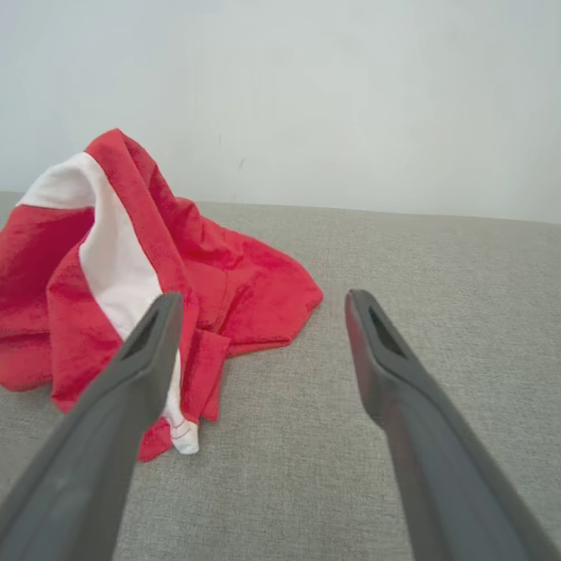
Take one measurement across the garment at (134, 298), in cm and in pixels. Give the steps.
Real span ≈ 15.6 cm
Edge pixels: (56, 404), (199, 212)
Span in pixels = √((199 - 56)² + (404 - 212)²) = 239 px
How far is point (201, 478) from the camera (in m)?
0.219
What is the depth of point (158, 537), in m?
0.200
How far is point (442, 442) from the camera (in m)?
0.068
